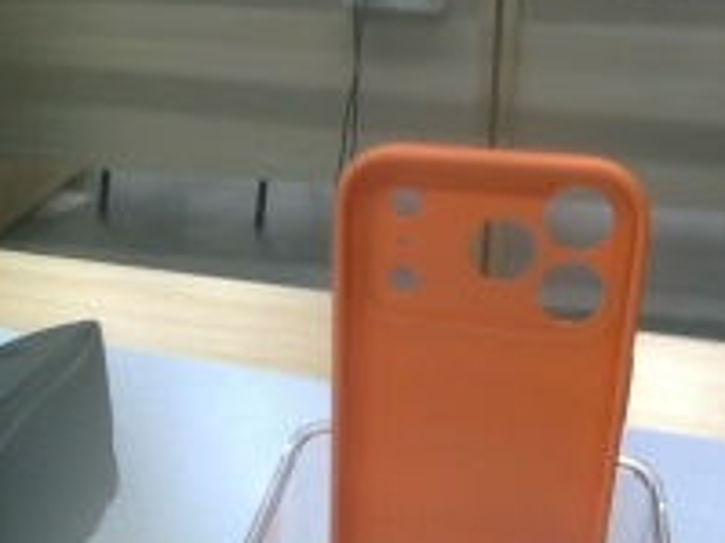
Looking through the camera, the point at [311, 129] is about 1.48 m away.
Of the point at [679, 165] and the point at [315, 224], the camera is closer to the point at [679, 165].
Measured from the camera, the point at [78, 67] is 1.52 m away.
The picture puts the point at [231, 468] at a depth of 0.31 m.
